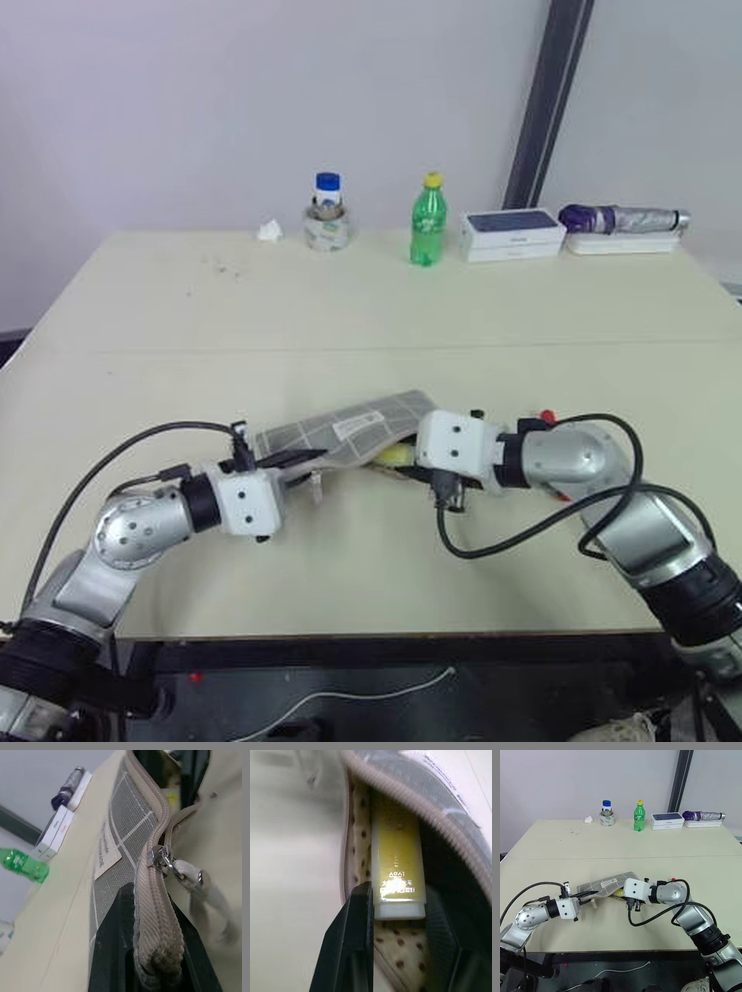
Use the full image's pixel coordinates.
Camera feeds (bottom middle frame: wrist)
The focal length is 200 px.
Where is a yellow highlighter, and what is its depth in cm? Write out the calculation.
Pixel: (396, 851)
Opposite edges: (371, 857), (422, 854)
Size in the image = √((422 − 371)² + (857 − 854)²) = 51 px
True size ≈ 2.3 cm
Depth = focal length × true size ÷ size in the image = 200 × 2.3 ÷ 51 = 9.0 cm
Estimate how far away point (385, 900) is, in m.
0.084
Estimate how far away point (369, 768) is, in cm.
6.6
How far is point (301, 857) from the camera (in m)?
0.133
